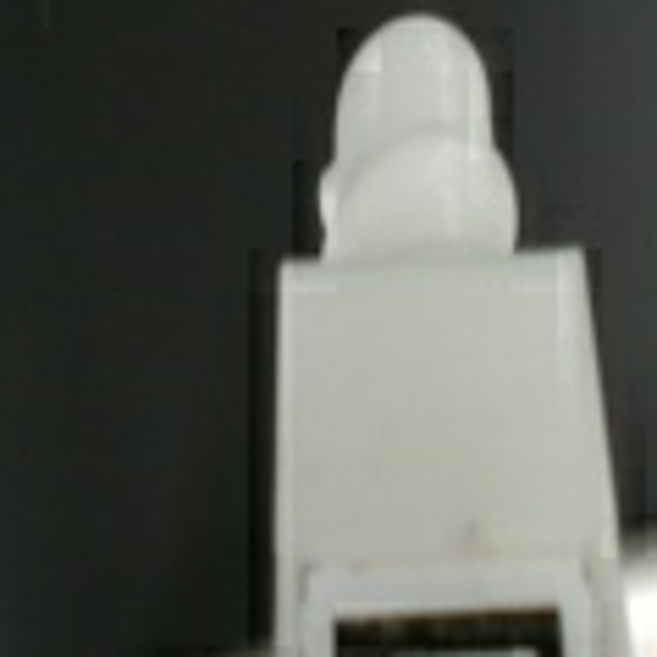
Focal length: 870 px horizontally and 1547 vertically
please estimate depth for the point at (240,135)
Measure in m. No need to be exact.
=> About 0.22 m.
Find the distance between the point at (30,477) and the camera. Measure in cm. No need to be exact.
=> Maybe 22 cm.
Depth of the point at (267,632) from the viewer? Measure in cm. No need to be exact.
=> Estimated at 21 cm.
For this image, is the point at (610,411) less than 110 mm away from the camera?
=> no
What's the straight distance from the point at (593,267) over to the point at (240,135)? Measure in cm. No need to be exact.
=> 9 cm or so.
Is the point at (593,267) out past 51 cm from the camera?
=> no
